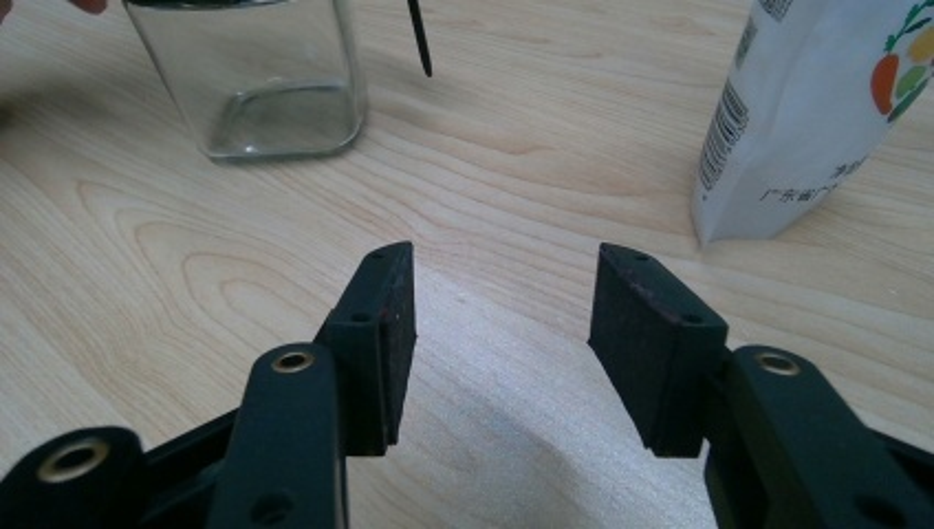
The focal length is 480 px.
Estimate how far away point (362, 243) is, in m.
0.17
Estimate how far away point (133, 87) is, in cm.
25.2
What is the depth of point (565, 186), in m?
0.19
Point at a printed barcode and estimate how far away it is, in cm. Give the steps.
Location: (730, 115)
Endpoints: (704, 188), (738, 97)
Size in the image = √((738 − 704)² + (188 − 97)²) = 97 px
Real size ≈ 3.1 cm
Distance = focal length × real size ÷ size in the image = 480 × 3.1 ÷ 97 = 15.3 cm
